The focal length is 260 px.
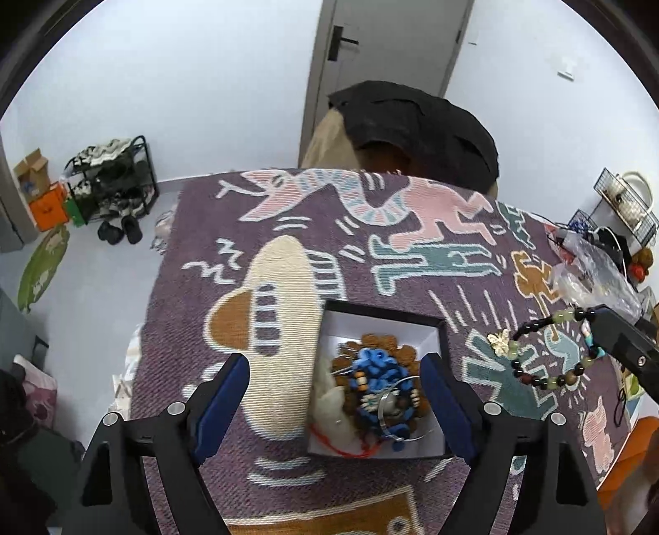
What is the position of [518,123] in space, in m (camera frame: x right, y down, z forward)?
(0.885, -0.710, 0.821)

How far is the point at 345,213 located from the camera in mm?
363

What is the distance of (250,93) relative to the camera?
3.850ft

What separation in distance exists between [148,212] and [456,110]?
1717mm

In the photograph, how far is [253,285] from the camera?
25.7 cm

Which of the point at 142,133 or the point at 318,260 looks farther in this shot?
the point at 142,133

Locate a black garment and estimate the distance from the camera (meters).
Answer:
[414,122], 0.519 meters

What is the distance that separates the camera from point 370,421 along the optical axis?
0.524 ft

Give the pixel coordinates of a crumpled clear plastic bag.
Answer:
(593, 272)

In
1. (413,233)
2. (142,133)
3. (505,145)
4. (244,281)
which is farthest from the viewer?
(142,133)

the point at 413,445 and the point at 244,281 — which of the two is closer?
the point at 413,445

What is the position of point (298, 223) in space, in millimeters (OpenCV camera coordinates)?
(-41, -58, 333)

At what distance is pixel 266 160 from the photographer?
155.0 cm

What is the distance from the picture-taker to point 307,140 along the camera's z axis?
4.888 feet

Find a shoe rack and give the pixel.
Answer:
[110, 180]

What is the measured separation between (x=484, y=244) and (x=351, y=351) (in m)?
0.33

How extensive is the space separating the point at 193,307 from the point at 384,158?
1.693 ft

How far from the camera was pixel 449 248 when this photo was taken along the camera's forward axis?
0.35m

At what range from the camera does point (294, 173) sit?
0.37 metres

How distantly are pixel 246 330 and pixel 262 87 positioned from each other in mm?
1470

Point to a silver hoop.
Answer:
[400,407]
